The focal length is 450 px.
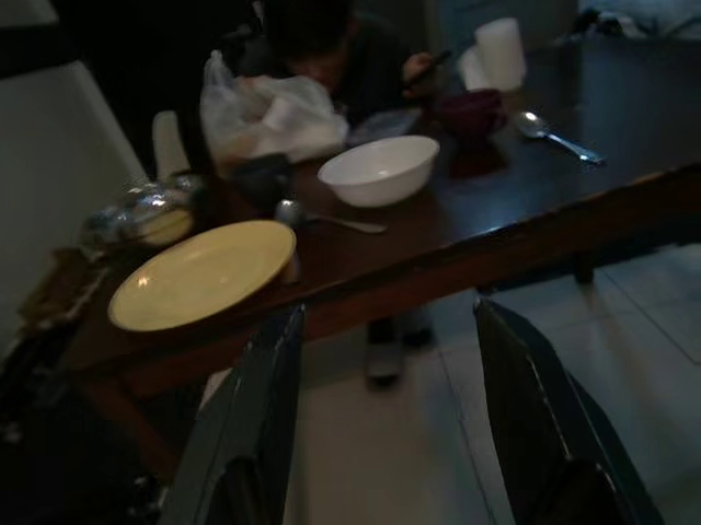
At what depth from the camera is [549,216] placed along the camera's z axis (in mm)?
413

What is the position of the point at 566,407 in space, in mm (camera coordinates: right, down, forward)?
(35, 23, 72)

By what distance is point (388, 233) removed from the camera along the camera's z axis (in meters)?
0.475

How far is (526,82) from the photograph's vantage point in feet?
2.755

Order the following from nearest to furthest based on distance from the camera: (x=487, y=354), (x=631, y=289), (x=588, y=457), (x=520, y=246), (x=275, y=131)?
(x=588, y=457) → (x=487, y=354) → (x=520, y=246) → (x=275, y=131) → (x=631, y=289)

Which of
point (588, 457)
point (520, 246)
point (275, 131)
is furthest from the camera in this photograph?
point (275, 131)

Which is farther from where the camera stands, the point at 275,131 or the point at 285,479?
the point at 275,131

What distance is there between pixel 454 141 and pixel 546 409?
2.088 ft

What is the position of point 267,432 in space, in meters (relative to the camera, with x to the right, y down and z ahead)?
(-0.014, 0.027, 0.071)

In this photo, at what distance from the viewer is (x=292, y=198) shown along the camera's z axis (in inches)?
24.98

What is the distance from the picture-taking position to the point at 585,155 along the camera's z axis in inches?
19.53

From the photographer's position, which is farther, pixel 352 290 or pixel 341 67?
pixel 341 67

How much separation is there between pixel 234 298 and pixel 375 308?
13.7 cm

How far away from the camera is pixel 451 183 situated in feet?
1.769

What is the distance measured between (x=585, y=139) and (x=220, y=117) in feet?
1.858

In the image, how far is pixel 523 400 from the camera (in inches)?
3.22

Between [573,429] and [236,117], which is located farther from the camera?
[236,117]

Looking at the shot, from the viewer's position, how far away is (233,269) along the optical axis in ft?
1.655

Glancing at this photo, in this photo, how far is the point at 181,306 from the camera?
461 mm

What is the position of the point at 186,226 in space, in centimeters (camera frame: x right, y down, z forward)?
(-21.2, -4.7, 57.3)

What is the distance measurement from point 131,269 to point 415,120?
1.780 ft

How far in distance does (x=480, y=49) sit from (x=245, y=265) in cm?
63.4

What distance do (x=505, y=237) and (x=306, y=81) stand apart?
52.8 cm
